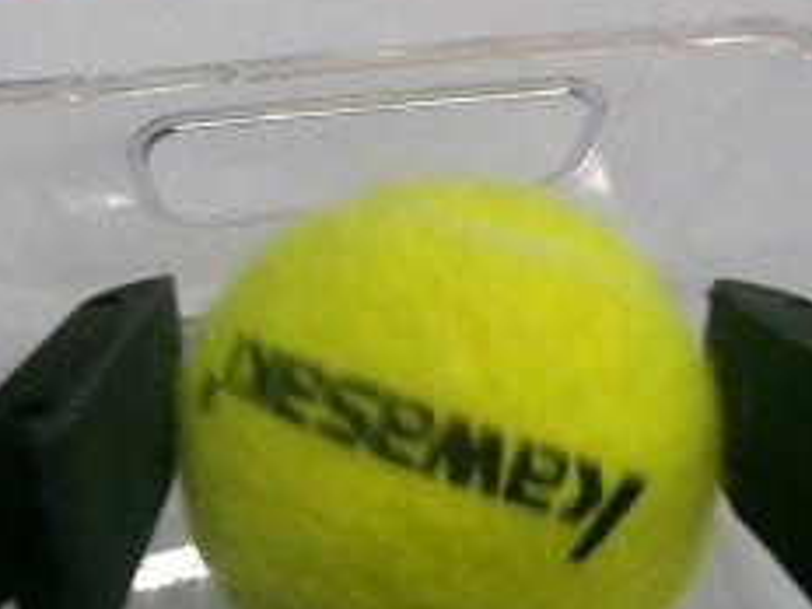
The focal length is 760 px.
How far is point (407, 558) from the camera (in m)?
0.082
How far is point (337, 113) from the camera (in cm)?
13.1
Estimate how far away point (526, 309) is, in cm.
8.2
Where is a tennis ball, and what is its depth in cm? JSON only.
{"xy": [449, 425], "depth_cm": 8.0}
